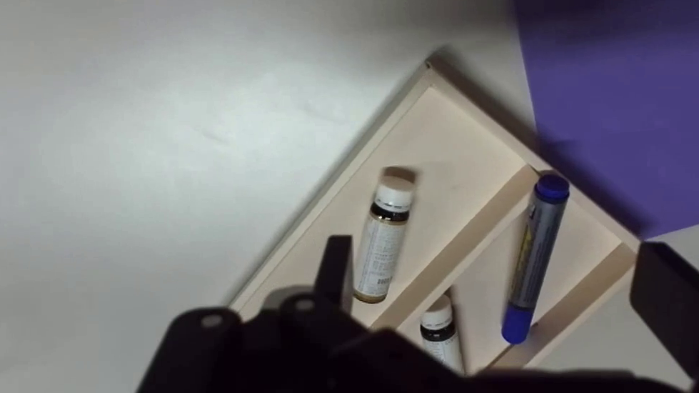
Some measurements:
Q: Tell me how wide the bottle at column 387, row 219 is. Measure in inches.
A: about 0.9 in
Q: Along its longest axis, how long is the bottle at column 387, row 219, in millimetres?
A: about 81 mm
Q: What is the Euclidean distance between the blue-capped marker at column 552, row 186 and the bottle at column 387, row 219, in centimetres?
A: about 9.6 cm
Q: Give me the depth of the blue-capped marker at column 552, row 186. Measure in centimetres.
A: about 29.9 cm
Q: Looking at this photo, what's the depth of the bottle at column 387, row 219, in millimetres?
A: about 303 mm
